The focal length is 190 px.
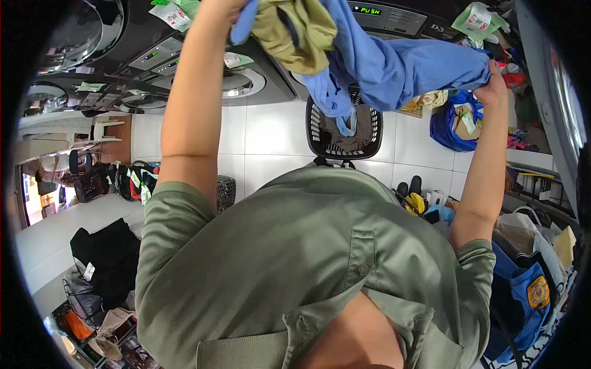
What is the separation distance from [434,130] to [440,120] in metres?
0.111

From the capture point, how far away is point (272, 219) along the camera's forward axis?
7.49 inches

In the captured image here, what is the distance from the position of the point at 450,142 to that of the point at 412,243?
1.370m

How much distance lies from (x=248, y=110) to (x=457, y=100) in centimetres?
159.4

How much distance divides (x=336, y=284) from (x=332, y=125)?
0.981 m

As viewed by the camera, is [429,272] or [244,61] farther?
[244,61]

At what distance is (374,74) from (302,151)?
3.845ft

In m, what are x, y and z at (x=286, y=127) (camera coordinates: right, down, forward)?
(-0.129, -0.486, 1.411)

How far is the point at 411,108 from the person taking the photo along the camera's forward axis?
1.150 meters

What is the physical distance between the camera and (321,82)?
0.972 feet

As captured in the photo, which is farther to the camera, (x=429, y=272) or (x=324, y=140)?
(x=324, y=140)

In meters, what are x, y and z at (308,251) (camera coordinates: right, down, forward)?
(0.006, 0.059, 0.178)

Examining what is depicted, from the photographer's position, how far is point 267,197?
8.38 inches

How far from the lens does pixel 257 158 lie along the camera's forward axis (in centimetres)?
146.9

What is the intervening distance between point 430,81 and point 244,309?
0.446 m

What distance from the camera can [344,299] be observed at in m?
0.135

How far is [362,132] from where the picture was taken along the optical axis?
101.8 centimetres

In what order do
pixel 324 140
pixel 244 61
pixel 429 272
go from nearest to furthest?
pixel 429 272 → pixel 244 61 → pixel 324 140

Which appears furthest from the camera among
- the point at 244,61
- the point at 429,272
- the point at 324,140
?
the point at 324,140

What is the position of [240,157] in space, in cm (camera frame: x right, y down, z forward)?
(-51.4, -27.3, 148.5)

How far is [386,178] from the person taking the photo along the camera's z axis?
133.6cm

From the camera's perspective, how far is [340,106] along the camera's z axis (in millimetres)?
390
